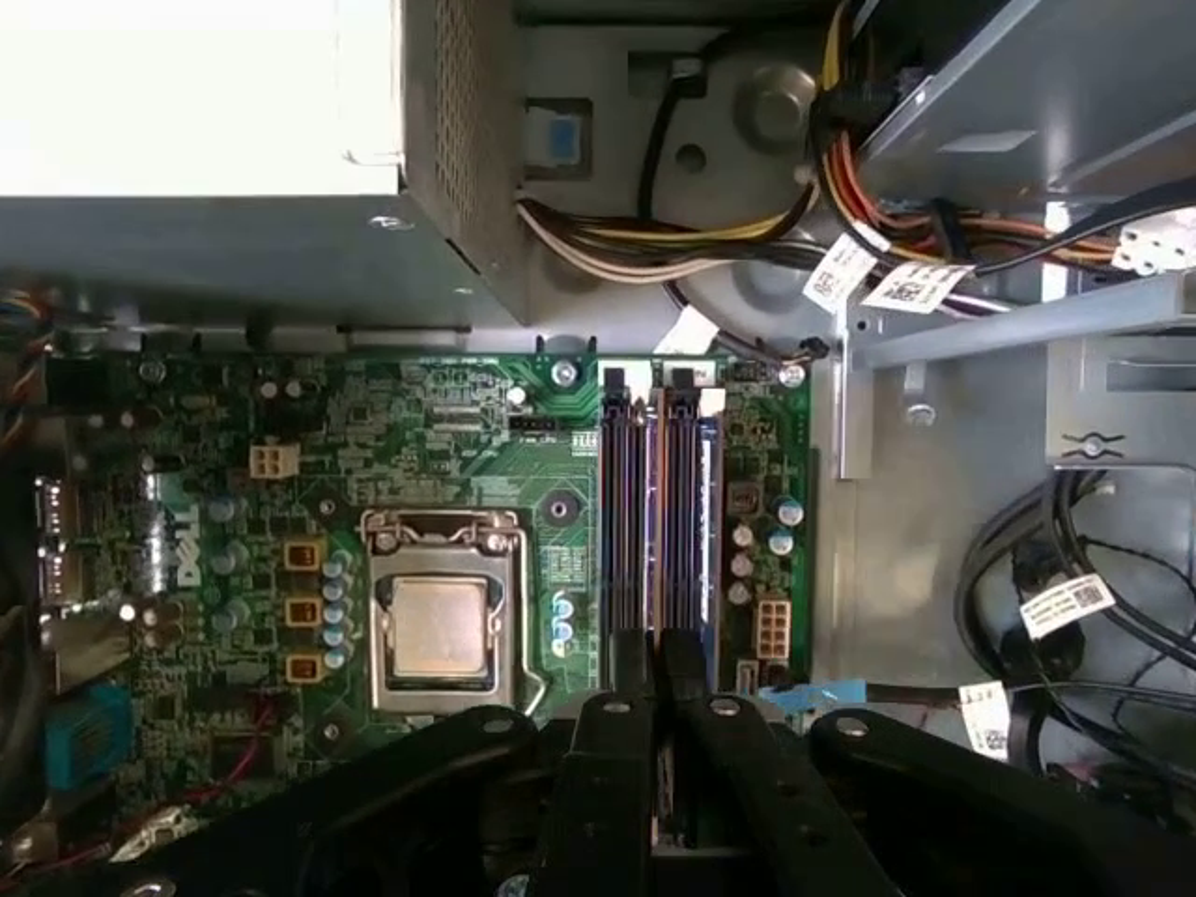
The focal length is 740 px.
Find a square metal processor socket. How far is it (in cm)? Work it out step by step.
Position in the image: (438, 634)
Opposite edges: (439, 576), (439, 679)
Span in pixels = 679 - 576 = 103 px
Actual span ≈ 3.4 cm
Distance = focal length * actual span / span in pixels = 740 * 3.4 / 103 = 24.4 cm
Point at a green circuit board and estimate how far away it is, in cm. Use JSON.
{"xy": [172, 518], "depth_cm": 23.9}
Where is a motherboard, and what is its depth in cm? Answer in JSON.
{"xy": [313, 555], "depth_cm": 23.3}
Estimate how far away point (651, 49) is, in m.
0.238
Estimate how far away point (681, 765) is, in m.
0.122
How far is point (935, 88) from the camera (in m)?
0.151
